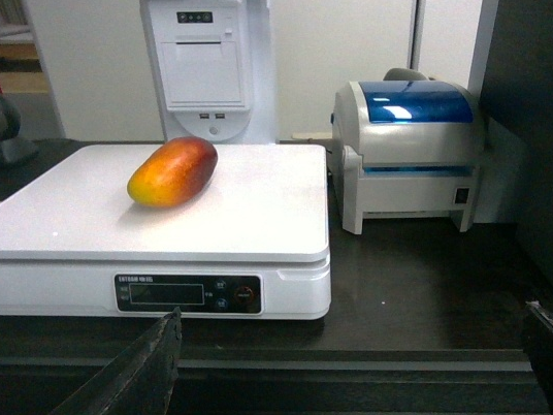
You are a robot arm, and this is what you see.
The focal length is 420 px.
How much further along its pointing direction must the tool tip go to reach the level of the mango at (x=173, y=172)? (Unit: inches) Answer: Roughly 11.9 in
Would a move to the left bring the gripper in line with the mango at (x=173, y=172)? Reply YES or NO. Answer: YES
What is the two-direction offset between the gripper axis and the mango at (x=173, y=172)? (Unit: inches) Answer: 5.7 in left, 3.4 in down
